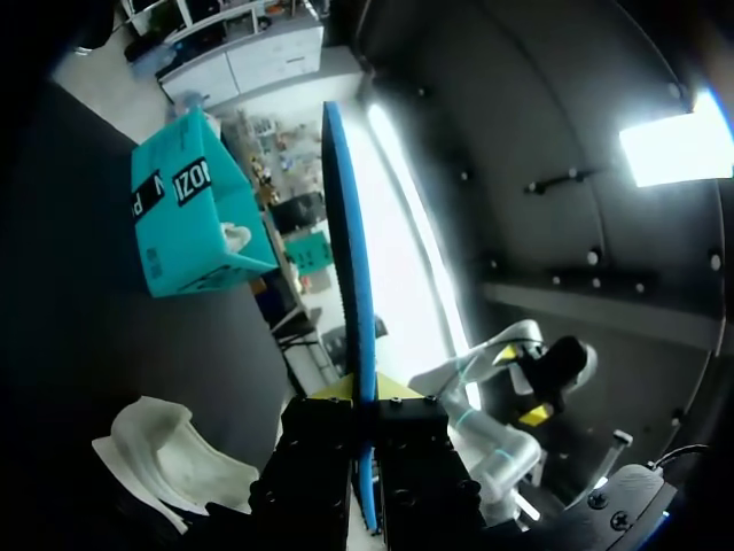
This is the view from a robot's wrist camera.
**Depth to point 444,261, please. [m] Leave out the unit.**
3.23

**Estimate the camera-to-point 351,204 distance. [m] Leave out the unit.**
0.09

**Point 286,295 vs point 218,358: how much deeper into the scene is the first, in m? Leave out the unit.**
2.42

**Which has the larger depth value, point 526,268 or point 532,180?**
point 526,268

